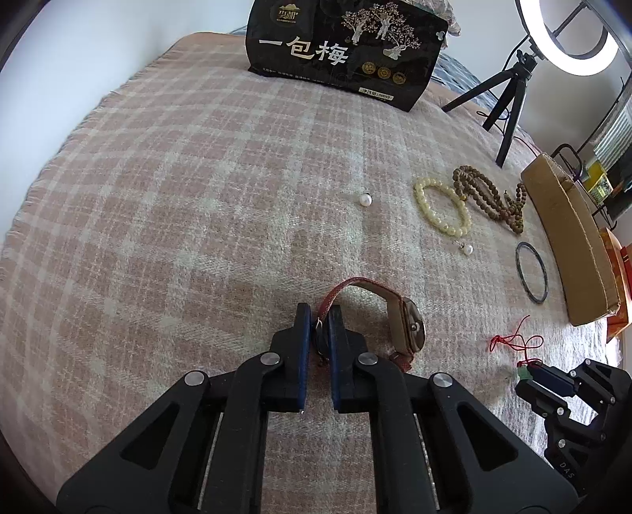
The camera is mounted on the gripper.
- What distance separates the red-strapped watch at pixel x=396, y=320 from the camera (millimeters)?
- approx. 121 mm
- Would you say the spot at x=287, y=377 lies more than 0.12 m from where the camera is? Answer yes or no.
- no
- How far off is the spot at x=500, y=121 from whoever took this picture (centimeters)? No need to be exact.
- approx. 42 cm
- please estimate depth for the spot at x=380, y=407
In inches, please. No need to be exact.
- approx. 2 in
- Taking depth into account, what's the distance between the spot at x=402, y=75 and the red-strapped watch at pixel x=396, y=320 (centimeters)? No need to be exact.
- approx. 28 cm
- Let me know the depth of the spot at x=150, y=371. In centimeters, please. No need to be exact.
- approx. 10 cm
